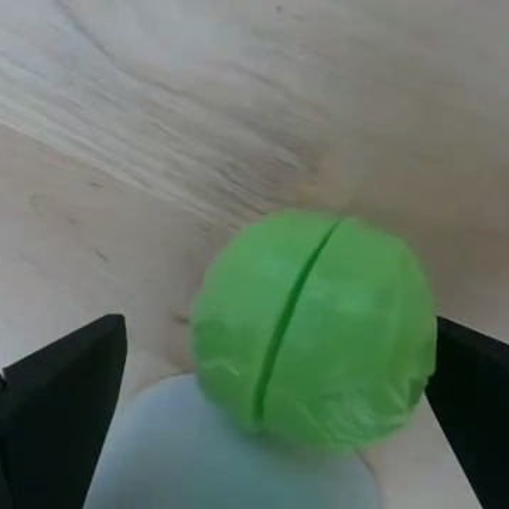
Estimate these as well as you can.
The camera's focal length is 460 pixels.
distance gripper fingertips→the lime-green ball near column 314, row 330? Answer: 0.029 m, roughly.
